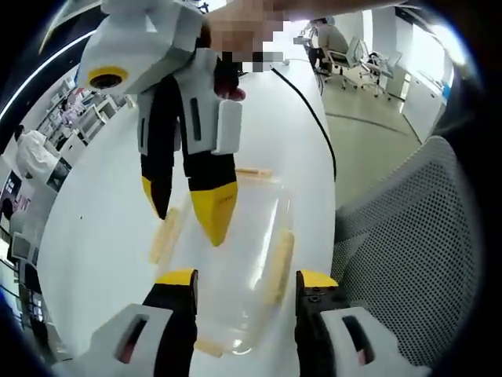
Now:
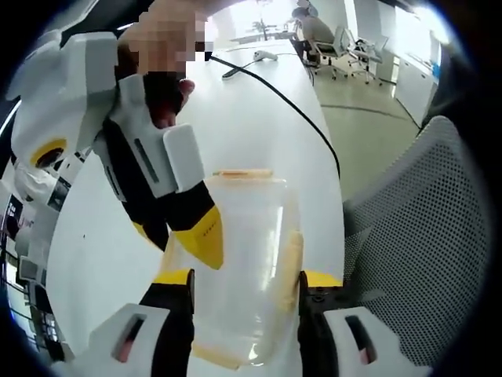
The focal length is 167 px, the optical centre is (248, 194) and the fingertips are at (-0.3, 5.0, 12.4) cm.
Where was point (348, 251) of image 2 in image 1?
[337, 256]
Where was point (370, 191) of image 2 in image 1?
[363, 200]
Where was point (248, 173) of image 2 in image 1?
[248, 171]
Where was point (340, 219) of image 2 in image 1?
[332, 225]
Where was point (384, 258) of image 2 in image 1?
[372, 265]
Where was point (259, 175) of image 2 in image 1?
[259, 174]
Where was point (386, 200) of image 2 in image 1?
[377, 211]
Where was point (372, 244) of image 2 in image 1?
[362, 251]
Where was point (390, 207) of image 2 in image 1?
[380, 218]
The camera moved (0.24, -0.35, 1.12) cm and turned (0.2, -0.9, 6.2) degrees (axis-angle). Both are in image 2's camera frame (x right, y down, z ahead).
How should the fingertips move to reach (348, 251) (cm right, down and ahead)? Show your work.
Match in image 1: (337, 256)
Lens distortion: too large to triangulate
Depth ≈ 19.4 cm
Right of the camera ≈ 14.1 cm
Down from the camera ≈ 8.1 cm
From the fingertips = (right, down, depth) − fingertips = (14.1, 8.1, 19.4) − (-0.3, 5.0, 12.4) = (14.4, 3.1, 7.0) cm
Between the fingers? no
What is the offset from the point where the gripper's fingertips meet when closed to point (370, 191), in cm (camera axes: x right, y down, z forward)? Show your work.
Match in image 1: (363, 200)
Lens distortion: too large to triangulate
Depth ≈ 15.5 cm
Right of the camera ≈ 14.1 cm
Down from the camera ≈ -0.3 cm
From the fingertips = (right, down, depth) − fingertips = (14.1, -0.3, 15.5) − (-0.3, 5.0, 12.4) = (14.4, -5.3, 3.1) cm
Between the fingers? no
